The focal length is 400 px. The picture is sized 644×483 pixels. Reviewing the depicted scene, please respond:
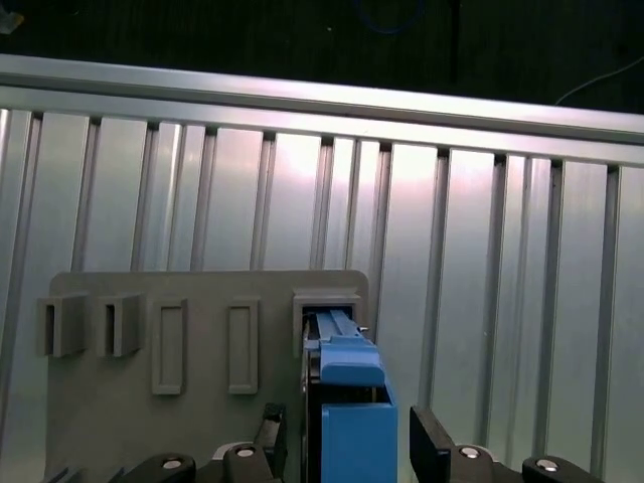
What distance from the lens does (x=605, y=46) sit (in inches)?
43.59

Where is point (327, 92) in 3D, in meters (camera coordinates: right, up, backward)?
(0.003, 0.104, -0.268)

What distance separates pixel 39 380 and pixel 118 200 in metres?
0.13

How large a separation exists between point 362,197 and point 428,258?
0.196 ft

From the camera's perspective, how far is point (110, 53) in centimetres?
109.8

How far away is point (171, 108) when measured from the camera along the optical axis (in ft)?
0.88

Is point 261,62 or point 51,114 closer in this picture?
point 51,114

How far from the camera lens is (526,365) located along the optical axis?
26.6 cm

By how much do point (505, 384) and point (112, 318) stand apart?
0.839 ft

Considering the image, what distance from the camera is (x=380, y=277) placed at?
26.5 cm

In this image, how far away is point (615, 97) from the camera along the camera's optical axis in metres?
1.10

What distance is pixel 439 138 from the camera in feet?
0.89

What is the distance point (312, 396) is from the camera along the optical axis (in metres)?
0.11

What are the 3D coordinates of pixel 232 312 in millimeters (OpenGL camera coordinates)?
(-56, -41, -248)

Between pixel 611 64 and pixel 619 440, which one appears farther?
pixel 611 64

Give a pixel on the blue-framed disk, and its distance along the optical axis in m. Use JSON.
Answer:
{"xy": [352, 424], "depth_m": 0.106}

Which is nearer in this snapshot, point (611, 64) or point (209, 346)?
point (209, 346)

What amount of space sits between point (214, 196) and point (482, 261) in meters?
0.18
